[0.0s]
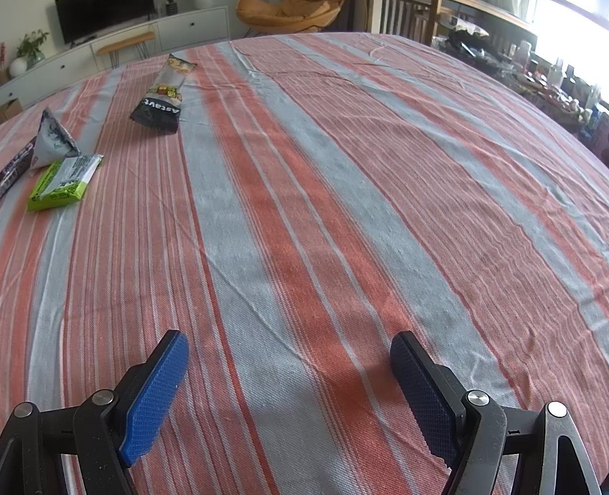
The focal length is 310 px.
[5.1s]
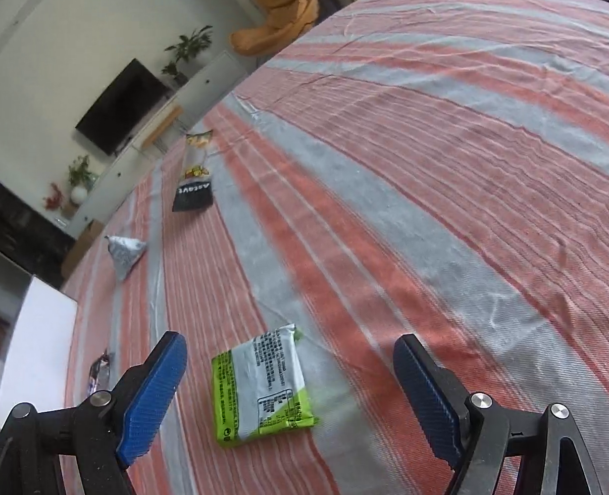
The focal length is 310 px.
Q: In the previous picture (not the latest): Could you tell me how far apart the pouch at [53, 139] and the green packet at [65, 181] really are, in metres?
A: 0.074
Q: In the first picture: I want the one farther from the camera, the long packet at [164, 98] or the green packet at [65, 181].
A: long packet
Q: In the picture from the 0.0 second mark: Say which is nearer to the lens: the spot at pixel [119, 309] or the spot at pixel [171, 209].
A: spot at pixel [119, 309]
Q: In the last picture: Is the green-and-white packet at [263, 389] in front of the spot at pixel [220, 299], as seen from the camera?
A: Yes.
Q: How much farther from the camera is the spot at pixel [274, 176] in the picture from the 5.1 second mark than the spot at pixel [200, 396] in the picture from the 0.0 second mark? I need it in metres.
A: 0.153
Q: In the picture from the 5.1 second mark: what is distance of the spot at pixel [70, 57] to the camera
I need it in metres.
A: 1.801
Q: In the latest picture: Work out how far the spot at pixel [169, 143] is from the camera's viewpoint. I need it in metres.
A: 2.504
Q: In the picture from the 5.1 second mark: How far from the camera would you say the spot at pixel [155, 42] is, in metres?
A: 2.099
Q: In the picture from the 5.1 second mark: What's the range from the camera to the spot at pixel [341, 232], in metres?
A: 0.180
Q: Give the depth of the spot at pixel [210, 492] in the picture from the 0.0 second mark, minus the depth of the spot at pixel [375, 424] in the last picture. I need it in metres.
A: -0.028
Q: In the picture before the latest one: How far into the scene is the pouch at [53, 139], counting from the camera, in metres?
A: 0.196
